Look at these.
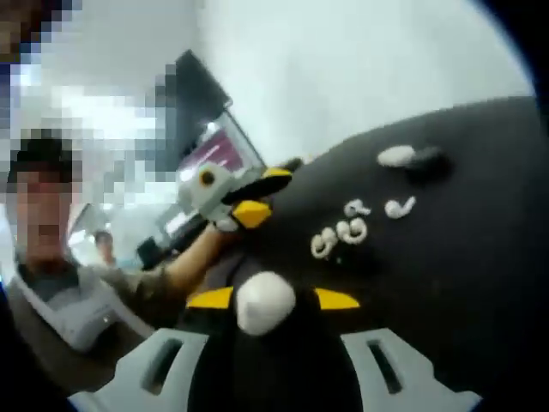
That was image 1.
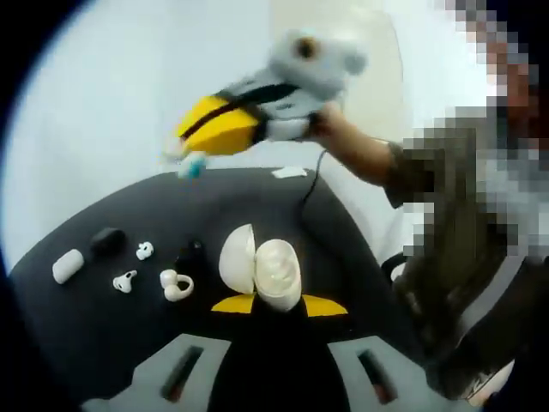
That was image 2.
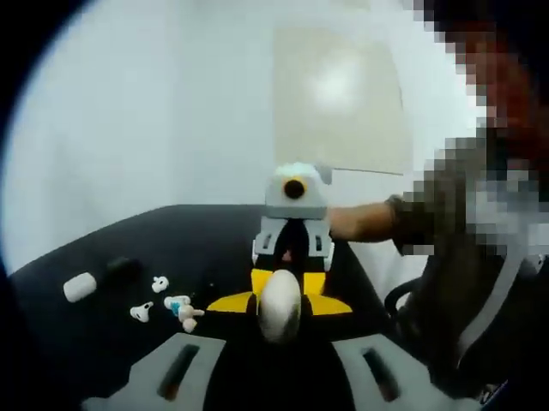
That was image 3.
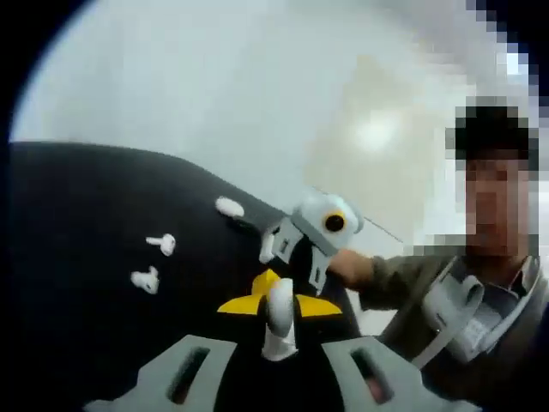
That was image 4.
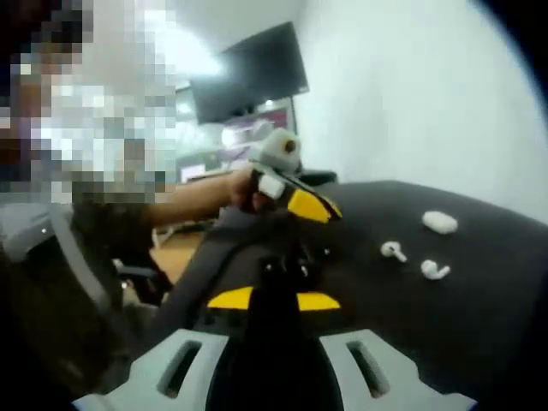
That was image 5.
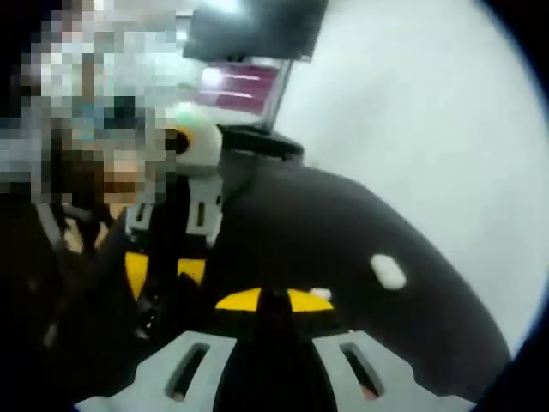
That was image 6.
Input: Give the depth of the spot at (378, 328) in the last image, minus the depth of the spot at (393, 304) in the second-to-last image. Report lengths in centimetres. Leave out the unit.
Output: 3.2
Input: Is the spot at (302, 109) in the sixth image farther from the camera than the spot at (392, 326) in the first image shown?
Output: Yes.
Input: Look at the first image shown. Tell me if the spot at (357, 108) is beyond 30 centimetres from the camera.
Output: Yes.
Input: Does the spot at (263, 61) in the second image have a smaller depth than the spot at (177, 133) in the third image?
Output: Yes.
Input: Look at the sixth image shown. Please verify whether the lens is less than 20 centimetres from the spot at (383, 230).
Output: No.
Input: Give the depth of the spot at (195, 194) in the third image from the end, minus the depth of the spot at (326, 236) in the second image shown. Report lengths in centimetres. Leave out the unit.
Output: 16.2
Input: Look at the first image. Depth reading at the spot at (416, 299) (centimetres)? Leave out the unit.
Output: 6.6
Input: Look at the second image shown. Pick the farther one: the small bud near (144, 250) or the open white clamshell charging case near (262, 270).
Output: small bud
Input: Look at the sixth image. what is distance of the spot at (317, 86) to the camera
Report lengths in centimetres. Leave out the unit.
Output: 113.6
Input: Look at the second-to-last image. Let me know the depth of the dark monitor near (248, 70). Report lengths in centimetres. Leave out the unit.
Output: 63.6
